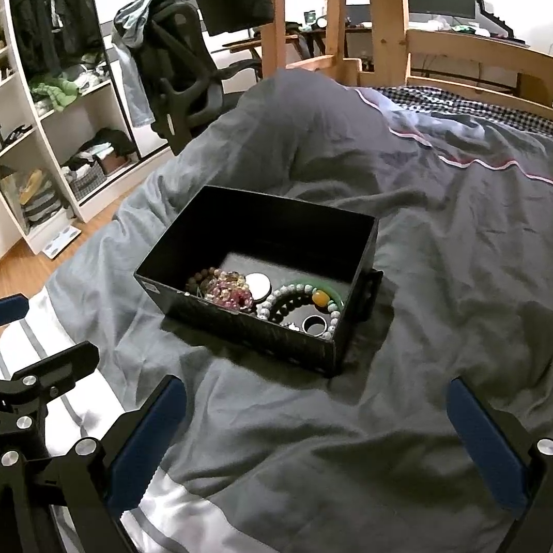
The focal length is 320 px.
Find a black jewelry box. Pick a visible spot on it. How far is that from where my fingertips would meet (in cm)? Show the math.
Where the fingertips would meet: at (320, 381), depth ≈ 12.9 cm
Black jewelry box: at (281, 239), depth ≈ 29.8 cm
Forward = object depth − fingertip depth = 29.8 − 12.9 = 16.9 cm
Right of the fingertips ≈ -3.5 cm
Down from the fingertips ≈ -8.8 cm
Total distance = √(forward² + right² + down²) = √(16.9² + (-3.5)² + (-8.8)²) = 19.4 cm
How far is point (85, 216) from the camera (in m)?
1.55
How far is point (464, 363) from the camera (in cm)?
21.1
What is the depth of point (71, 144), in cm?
157.8
